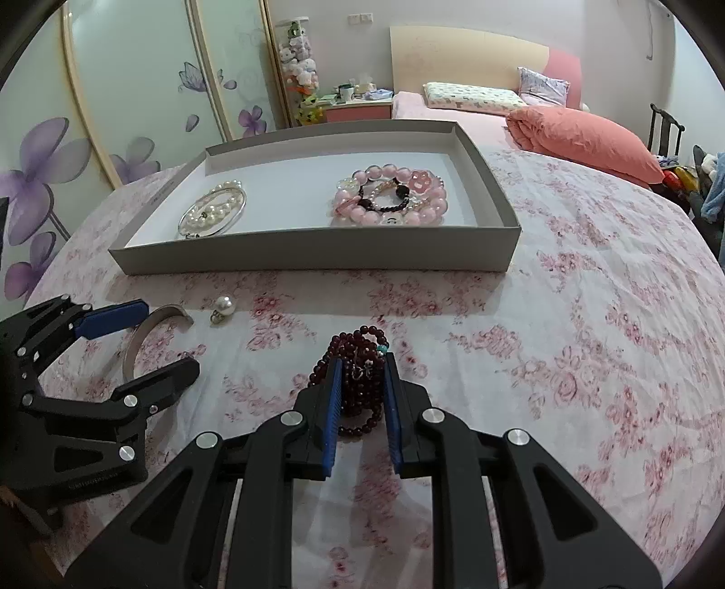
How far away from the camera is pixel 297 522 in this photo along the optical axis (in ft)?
0.279

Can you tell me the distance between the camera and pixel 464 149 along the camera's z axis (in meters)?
0.239

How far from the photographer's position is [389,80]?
5.317ft

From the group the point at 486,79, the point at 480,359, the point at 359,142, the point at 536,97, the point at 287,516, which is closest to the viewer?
the point at 287,516

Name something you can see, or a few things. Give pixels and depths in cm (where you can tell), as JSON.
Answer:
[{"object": "dark red bead bracelet", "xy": [360, 363]}, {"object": "orange quilt", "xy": [585, 136]}, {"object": "pink floral cloth", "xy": [589, 340], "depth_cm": 12.1}, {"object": "nightstand", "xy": [358, 107], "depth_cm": 153.8}]

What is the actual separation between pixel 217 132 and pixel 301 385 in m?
1.626

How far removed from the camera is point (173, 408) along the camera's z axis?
0.120 meters

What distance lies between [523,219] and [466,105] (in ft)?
5.215

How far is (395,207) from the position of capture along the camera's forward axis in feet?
0.630

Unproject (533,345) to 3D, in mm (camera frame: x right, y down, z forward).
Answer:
(90, 27, 126)

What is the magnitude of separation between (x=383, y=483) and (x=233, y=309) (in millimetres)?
128

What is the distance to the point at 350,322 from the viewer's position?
147mm

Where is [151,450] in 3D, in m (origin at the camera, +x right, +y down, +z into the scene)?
(-0.117, 0.086, 0.103)

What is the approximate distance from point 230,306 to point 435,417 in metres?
0.132

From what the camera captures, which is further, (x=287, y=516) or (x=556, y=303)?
(x=556, y=303)

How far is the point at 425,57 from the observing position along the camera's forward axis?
4.528 feet

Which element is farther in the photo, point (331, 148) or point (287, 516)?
point (331, 148)

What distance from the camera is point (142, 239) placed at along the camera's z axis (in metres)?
0.216
